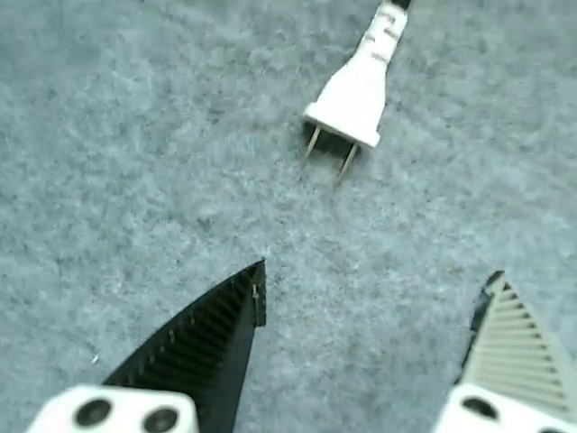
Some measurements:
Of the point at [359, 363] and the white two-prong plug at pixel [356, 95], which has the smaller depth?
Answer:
white two-prong plug at pixel [356, 95]
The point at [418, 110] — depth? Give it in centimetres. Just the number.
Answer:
13.3
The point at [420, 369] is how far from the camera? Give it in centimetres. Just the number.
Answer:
15.0
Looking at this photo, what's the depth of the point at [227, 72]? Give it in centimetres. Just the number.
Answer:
13.0
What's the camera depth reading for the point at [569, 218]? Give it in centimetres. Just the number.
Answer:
14.0
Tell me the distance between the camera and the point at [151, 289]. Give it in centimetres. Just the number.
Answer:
14.4
